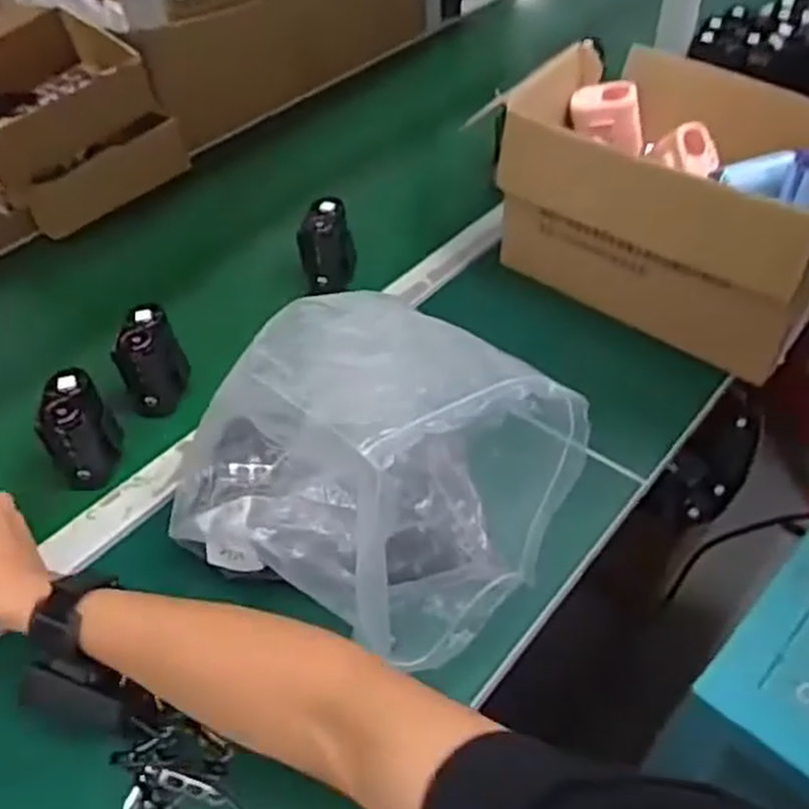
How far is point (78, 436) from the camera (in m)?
0.61
